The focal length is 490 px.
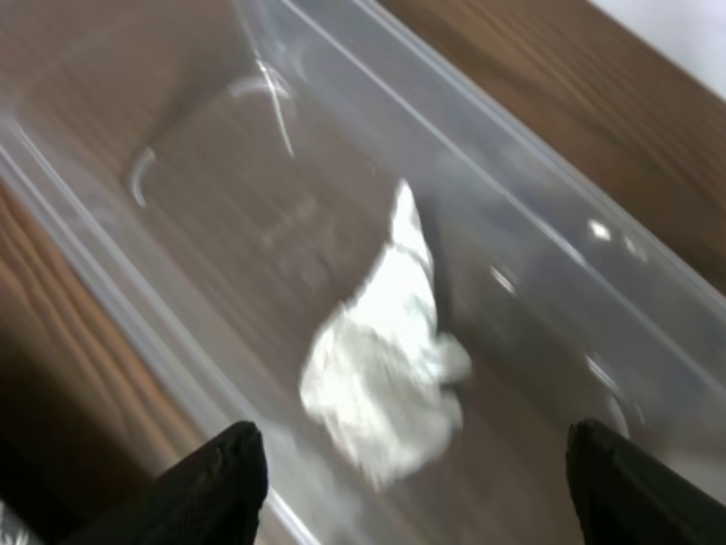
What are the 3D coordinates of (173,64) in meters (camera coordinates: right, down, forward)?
(-0.098, -0.108, 0.266)

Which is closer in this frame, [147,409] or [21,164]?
[147,409]

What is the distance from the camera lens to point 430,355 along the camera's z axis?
0.752 ft

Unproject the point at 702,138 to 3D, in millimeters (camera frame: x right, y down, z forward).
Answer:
(193, -76, 260)

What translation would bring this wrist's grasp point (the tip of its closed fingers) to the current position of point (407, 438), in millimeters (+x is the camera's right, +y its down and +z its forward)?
(12, 41, 128)

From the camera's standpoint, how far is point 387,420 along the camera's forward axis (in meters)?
0.223

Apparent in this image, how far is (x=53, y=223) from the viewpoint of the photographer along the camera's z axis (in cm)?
27.5

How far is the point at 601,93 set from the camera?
274mm

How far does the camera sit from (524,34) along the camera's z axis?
291 millimetres

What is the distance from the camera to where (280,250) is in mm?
258

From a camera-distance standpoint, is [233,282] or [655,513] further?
[233,282]

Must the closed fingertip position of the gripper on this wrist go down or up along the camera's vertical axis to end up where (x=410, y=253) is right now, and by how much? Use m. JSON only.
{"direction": "up", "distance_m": 0.043}

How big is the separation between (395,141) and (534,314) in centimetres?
11.8

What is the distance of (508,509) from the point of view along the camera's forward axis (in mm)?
213

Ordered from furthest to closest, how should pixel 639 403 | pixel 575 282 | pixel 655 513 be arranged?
pixel 575 282
pixel 639 403
pixel 655 513

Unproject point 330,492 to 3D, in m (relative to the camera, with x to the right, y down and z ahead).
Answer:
(-0.014, 0.099, 0.222)

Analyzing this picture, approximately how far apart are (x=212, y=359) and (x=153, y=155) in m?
0.120

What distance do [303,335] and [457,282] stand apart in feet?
0.266

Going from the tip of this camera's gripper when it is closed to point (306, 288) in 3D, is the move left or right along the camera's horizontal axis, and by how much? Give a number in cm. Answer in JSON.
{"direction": "left", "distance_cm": 3.7}

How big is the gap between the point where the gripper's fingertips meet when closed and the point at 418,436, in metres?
0.135

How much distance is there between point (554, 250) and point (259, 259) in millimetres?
153

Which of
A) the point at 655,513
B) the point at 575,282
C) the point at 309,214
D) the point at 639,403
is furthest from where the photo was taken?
the point at 309,214

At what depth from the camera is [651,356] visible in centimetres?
22.8

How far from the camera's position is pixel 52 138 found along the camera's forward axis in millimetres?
243

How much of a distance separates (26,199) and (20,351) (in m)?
0.083

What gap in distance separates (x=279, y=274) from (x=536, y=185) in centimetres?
14.4
